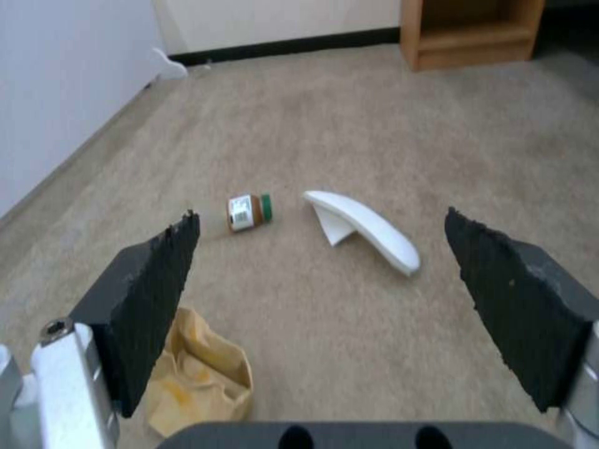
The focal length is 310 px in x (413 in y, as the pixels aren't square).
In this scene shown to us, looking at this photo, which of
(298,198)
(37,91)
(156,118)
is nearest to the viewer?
(298,198)

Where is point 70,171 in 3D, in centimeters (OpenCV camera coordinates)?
(-71.3, -12.3, 93.4)

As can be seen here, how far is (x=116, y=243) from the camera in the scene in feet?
2.24

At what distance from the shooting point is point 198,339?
0.43m

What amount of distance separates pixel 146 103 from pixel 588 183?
141.2 cm

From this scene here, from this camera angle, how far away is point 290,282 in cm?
55.2

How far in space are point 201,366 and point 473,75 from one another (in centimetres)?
109.0

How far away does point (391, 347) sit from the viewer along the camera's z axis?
1.476 ft

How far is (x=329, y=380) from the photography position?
430 mm

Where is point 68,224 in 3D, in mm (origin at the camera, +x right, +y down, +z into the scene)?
(-583, -1, 755)

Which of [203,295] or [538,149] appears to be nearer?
[203,295]

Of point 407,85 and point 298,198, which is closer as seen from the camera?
point 298,198

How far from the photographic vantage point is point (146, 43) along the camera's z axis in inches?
53.13

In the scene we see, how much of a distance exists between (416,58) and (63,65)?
1184 mm

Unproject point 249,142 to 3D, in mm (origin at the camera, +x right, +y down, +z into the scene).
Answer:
(-155, -187, 918)

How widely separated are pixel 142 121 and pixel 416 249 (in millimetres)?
1035

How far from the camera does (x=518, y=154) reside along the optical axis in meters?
0.72

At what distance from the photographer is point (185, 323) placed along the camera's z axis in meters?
0.45

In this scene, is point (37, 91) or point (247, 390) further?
point (37, 91)

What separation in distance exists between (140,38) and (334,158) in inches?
40.98

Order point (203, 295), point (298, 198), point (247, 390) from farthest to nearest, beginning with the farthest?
point (298, 198) > point (203, 295) > point (247, 390)

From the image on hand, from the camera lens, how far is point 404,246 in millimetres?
526

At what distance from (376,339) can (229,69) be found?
4.062 feet
